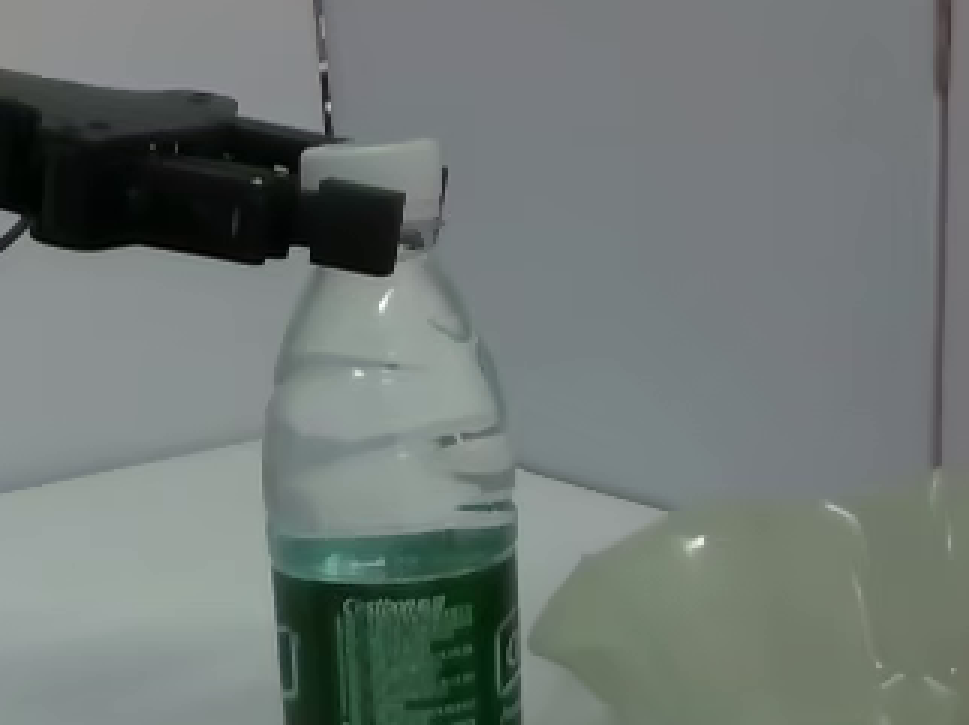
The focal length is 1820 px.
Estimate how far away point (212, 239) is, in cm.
40.8
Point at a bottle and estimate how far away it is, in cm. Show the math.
Pixel: (392, 470)
Endpoints: (268, 530), (517, 517)
Apparent size = √((517 − 268)² + (530 − 517)²) = 249 px
True size ≈ 5.9 cm
Distance from the camera = focal length × true size / apparent size = 1820 × 5.9 / 249 = 43.1 cm
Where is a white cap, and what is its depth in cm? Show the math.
Pixel: (410, 163)
Endpoints: (302, 180), (443, 180)
Apparent size = 443 − 302 = 141 px
True size ≈ 3.2 cm
Distance from the camera = focal length × true size / apparent size = 1820 × 3.2 / 141 = 41.3 cm
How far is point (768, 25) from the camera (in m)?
0.635
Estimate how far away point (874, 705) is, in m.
0.522
